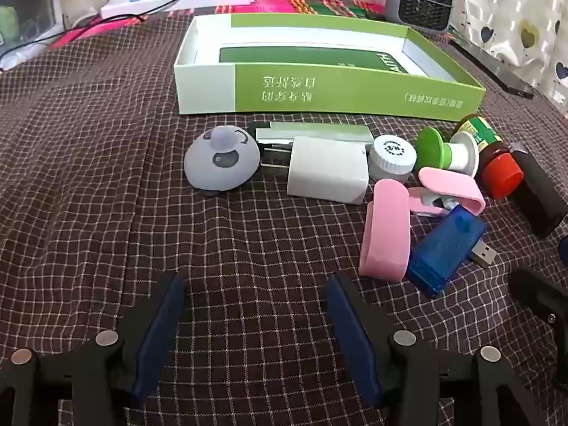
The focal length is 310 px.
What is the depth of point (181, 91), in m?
0.182
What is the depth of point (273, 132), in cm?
17.5
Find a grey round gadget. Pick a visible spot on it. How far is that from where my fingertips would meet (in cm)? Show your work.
Where the fingertips would meet: at (253, 278), depth: about 13.1 cm
Grey round gadget: at (223, 157), depth: about 14.8 cm
Forward = object depth - fingertip depth = 14.8 - 13.1 = 1.7 cm
Right of the fingertips: about -1.5 cm
Down from the fingertips: about -5.4 cm
Distance = sqrt(forward^2 + right^2 + down^2) = sqrt(1.7^2 + (-1.5)^2 + (-5.4)^2) = 5.9 cm
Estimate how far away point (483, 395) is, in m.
0.045
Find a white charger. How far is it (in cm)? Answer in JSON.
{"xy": [325, 168], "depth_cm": 14.5}
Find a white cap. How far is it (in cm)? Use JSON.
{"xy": [392, 157], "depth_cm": 15.3}
